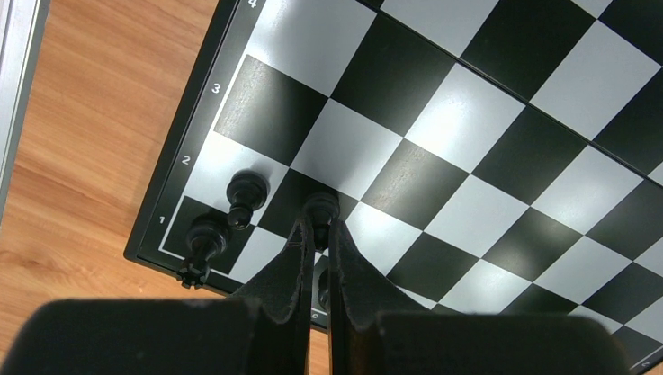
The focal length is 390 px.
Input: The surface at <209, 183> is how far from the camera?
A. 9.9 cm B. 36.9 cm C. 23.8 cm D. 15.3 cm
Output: D.
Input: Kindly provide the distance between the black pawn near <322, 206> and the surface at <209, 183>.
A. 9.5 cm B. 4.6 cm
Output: B.
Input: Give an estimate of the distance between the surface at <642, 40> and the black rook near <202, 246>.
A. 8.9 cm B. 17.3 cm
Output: B.
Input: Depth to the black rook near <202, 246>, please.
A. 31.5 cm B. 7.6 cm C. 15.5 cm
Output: C.
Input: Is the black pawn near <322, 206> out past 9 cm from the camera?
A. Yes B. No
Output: A.
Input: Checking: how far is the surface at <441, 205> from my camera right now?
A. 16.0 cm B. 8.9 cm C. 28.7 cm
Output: A.
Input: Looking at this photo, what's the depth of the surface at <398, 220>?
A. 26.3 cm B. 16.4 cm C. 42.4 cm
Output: B.
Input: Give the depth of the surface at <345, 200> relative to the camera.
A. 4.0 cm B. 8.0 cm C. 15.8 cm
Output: C.
